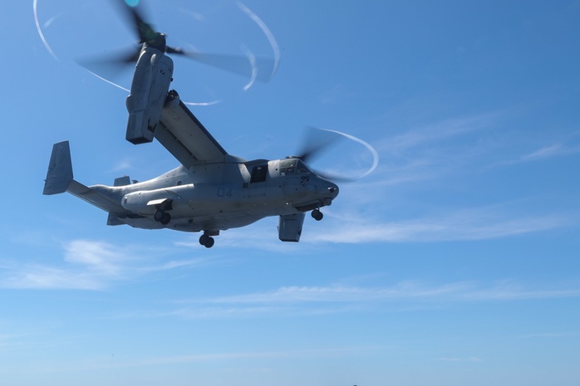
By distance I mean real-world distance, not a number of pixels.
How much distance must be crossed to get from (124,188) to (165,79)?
349 inches

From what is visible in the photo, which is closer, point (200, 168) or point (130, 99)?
point (130, 99)

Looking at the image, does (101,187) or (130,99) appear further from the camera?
(101,187)

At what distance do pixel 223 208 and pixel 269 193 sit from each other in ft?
8.68

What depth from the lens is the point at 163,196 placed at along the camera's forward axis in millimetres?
30118

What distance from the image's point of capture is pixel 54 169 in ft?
110

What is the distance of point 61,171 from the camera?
109 feet

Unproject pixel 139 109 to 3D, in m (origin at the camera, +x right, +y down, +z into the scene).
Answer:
(-6.45, -3.56, 25.01)

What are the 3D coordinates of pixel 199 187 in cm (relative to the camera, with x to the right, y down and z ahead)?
(-456, -30, 2934)

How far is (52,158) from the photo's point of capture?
111ft

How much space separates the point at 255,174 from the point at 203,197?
2.90 metres

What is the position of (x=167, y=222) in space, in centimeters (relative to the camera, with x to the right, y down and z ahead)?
(-633, 149, 3019)

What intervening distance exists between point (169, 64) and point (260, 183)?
694cm

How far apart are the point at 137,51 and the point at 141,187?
24.7 feet

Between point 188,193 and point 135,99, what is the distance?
6.07 m

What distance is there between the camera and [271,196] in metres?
28.0

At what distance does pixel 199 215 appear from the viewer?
30.1m

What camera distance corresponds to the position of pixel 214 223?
31000 millimetres

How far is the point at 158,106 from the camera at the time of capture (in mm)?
25327

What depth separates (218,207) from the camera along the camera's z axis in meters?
29.2

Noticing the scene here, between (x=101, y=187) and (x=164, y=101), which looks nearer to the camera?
(x=164, y=101)
